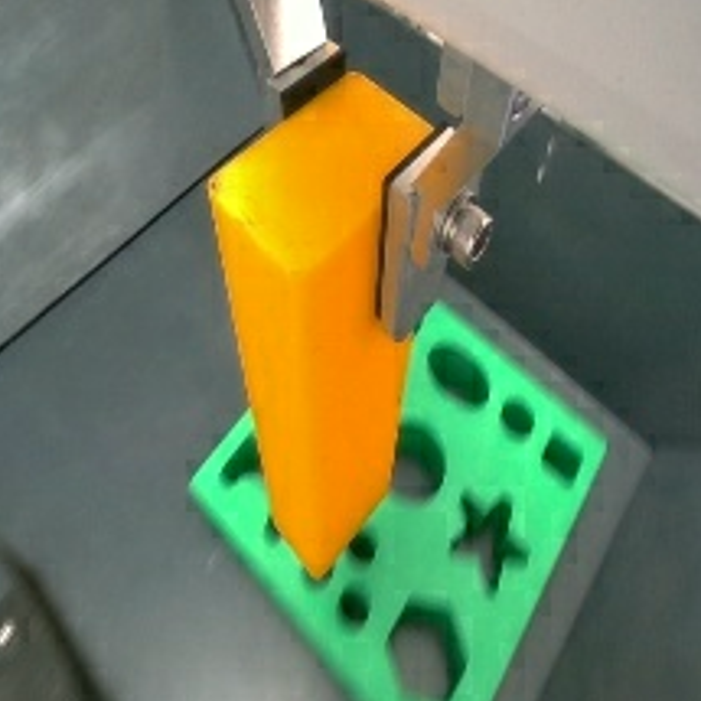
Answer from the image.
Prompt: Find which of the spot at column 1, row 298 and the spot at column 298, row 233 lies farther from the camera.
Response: spot at column 1, row 298

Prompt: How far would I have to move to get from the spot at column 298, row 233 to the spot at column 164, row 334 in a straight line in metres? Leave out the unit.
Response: 0.406

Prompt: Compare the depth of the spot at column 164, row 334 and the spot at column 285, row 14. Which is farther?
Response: spot at column 164, row 334

